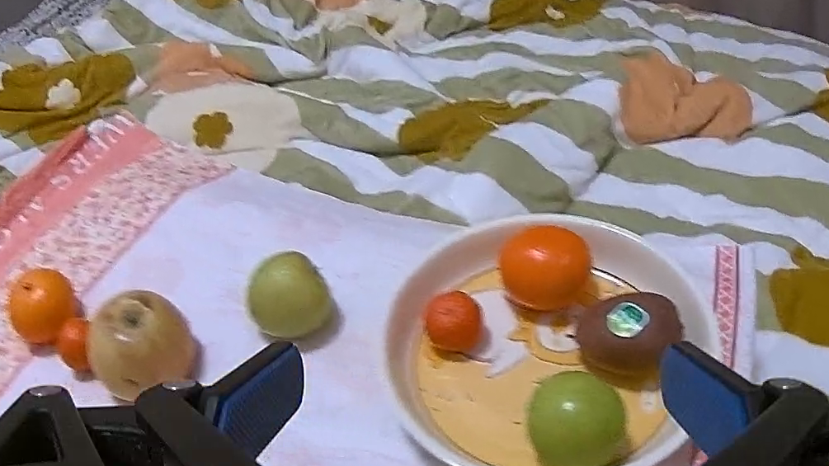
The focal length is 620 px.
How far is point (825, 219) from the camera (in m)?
0.706
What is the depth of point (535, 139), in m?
0.800
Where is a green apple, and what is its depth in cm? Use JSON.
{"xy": [288, 289], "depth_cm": 36.7}
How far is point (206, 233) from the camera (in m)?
0.470
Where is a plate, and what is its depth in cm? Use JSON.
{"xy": [623, 256], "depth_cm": 40.5}
